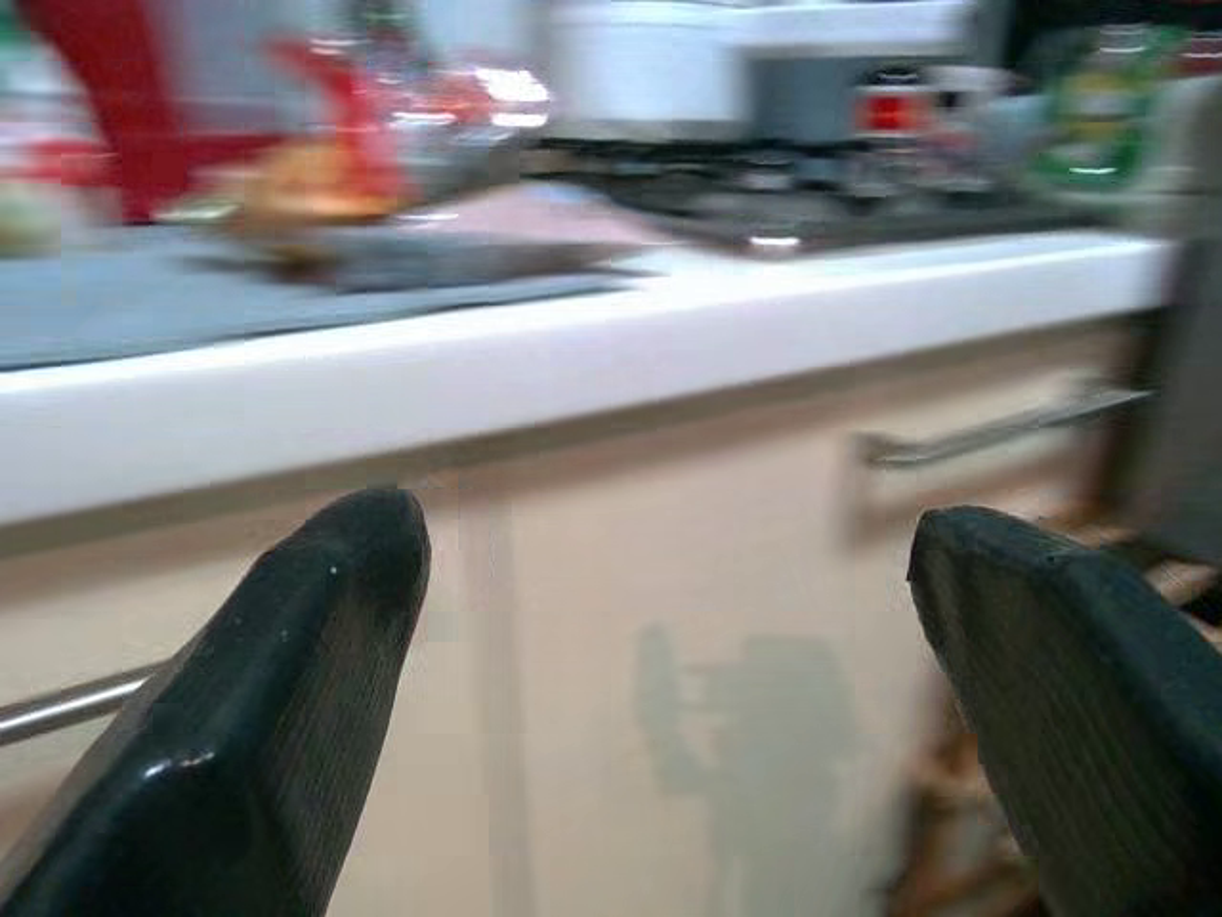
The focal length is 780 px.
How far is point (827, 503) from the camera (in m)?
0.41
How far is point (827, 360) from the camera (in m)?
0.37
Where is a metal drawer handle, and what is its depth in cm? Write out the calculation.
Position in the image: (888, 453)
Opposite edges: (862, 456), (1145, 401)
Span in the image = sqrt((1145 - 862)**2 + (456 - 401)**2) = 288 px
True span ~ 14.4 cm
Distance from the camera = focal length * true span / span in the image = 780 * 14.4 / 288 = 39.0 cm
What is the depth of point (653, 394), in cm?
33.5
